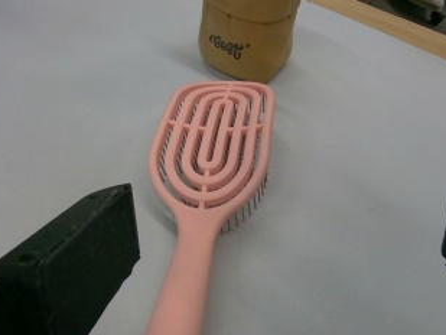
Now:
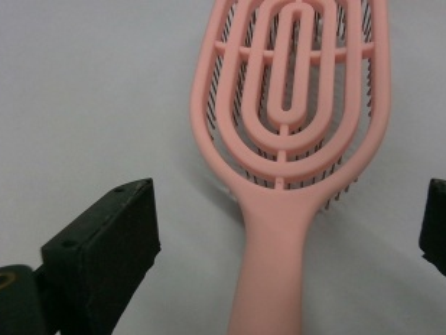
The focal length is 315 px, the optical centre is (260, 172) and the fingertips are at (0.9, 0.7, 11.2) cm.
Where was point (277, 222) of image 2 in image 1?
[197, 227]
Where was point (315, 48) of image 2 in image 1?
[230, 125]
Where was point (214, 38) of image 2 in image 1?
[168, 118]
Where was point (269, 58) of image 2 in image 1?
[201, 131]
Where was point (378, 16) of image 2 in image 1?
[267, 108]
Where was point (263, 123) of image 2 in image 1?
[194, 169]
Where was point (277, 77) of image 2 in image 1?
[205, 142]
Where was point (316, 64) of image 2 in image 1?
[230, 135]
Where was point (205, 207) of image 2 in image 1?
[156, 227]
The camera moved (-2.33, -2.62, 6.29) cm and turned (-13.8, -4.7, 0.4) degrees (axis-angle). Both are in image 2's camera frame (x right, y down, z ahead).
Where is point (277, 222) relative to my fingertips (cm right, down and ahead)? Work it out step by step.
Same point in image 1: (197, 227)
Lens distortion: small
With the camera's turn undone = (197, 227) rotated by (13.8, 4.7, -0.4) degrees = (224, 151)
Disparity in y = 151 - 222 = -71 px
Pixels from centre = 151 - 172 = -21 px
Depth = (focal length * move down - pixels from centre * move ahead) / disparity = (315 * (-2.62) - (-21) * 6.29) / (-71) = (-825.3 - (-132.09)) / (-71) = -693.21 / (-71) = 9.8 cm
Right of the camera = (x - centre x) * depth / focal length = (277 - 260) * 9.8 / 315 = 0.5 cm
Down from the camera = (y - centre y) * depth / focal length = (222 - 172) * 9.8 / 315 = 1.6 cm
From the fingertips = (right, down, depth) - fingertips = (0.5, 1.6, 9.8) - (0.9, 0.7, 11.2) = (-0.4, 0.9, -1.4) cm
Between the fingers? yes
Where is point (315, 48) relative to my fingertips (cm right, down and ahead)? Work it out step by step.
Same point in image 1: (230, 125)
Lens distortion: small
With the camera's turn undone = (230, 125) rotated by (13.8, 4.7, -0.4) degrees = (254, 43)
Disparity in x = 254 - 315 = -61 px
Pixels from centre = 254 - 260 = -6 px
Depth = (focal length * move right - pixels from centre * move ahead) / disparity = (315 * (-2.33) - (-6) * 6.29) / (-61) = (-733.95 - (-37.74)) / (-61) = -696.21 / (-61) = 11.4 cm
Right of the camera = (x - centre x) * depth / focal length = (315 - 260) * 11.4 / 315 = 2.0 cm
Down from the camera = (y - centre y) * depth / focal length = (48 - 172) * 11.4 / 315 = -4.5 cm
From the fingertips = (right, down, depth) - fingertips = (2.0, -4.5, 11.4) - (0.9, 0.7, 11.2) = (1.1, -5.2, 0.2) cm
Between the fingers? no
